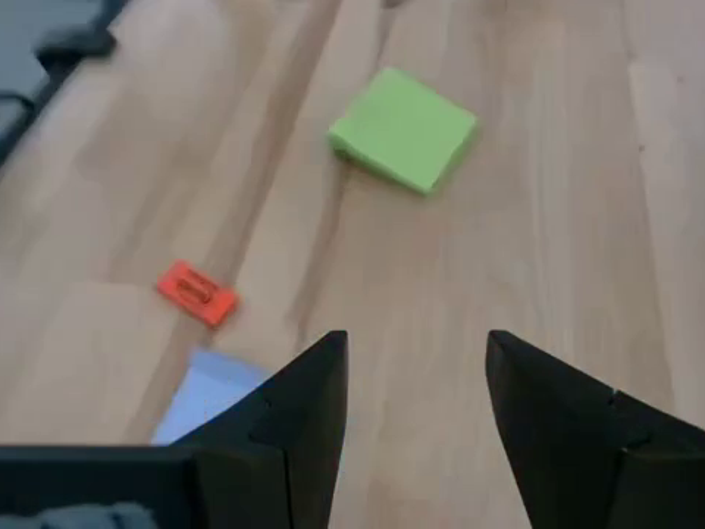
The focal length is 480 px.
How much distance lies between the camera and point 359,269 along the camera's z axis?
0.273 metres

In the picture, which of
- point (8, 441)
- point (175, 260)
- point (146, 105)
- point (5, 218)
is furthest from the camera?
point (146, 105)

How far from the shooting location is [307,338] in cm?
25.3

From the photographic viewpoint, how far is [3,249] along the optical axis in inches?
11.47

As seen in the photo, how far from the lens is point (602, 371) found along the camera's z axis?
23.6cm

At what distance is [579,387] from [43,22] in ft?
1.658

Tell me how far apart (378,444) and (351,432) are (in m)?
0.014

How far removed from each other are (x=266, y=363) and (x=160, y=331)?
6.2cm

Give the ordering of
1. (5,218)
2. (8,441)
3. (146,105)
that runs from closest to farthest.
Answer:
(8,441)
(5,218)
(146,105)

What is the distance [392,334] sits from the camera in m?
0.252

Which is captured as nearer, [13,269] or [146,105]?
[13,269]

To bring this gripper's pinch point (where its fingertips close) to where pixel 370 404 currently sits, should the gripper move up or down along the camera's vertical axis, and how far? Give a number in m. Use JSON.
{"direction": "down", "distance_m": 0.050}

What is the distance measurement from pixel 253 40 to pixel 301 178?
155 mm

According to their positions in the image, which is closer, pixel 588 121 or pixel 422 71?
pixel 588 121

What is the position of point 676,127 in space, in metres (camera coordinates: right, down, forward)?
(0.225, -0.095, 0.319)

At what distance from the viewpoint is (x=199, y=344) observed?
0.254 metres

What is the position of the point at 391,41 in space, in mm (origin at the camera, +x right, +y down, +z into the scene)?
(31, -178, 378)

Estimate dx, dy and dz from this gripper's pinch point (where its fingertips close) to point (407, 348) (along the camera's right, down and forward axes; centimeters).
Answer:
(1.4, 2.5, 13.9)

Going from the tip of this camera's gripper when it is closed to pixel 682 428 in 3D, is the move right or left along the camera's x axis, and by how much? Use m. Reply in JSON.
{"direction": "right", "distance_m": 0.029}

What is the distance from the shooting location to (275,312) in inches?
10.29

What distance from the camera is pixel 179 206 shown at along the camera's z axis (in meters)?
0.302

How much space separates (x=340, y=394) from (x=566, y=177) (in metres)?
0.265

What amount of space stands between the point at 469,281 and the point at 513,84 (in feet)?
0.565

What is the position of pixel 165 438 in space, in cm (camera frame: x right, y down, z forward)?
(-8.9, 8.3, 22.7)

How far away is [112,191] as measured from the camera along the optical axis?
31.0cm

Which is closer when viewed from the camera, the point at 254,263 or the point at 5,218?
the point at 254,263

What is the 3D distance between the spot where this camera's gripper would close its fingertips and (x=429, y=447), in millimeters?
134
